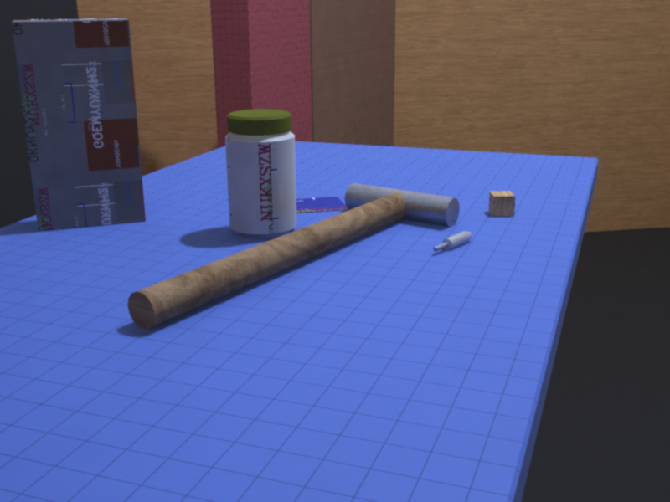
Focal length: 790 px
Distance of the jar at [260, 173] from the lens? [cm] Format: JSON
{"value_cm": 67.0}
Distance of the plug at [454, 241] from the lens? [cm] Format: JSON
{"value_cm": 65.8}
Distance of the block at [502, 203] from the lens? [cm] Format: JSON
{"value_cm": 75.4}
Distance of pixel [537, 283] from the lens? [cm] Format: JSON
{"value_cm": 58.1}
Distance of the hammer at [288, 250] from the lens? [cm] Format: JSON
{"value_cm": 60.0}
Distance of pixel [230, 171] from the lens? [cm] Format: JSON
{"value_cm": 68.2}
What's the distance to pixel [221, 184] from the camera position? [cm] Format: JSON
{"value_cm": 89.8}
